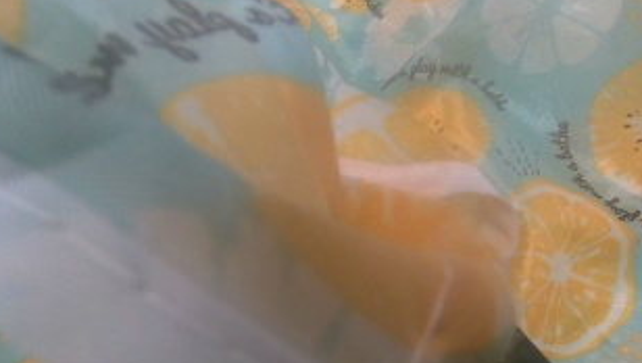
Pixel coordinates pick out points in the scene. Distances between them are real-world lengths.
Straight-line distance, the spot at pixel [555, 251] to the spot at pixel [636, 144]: 4.1 cm.
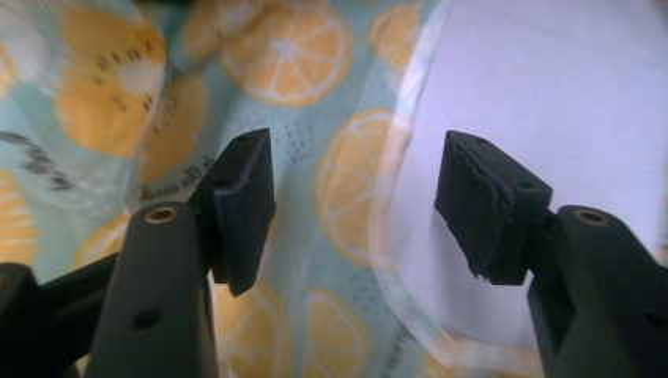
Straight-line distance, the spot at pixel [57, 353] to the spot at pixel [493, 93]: 15.0 cm.
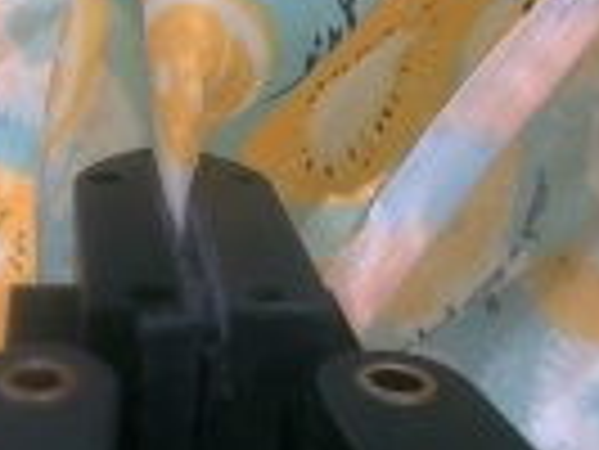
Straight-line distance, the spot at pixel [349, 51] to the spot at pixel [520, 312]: 6.8 cm.
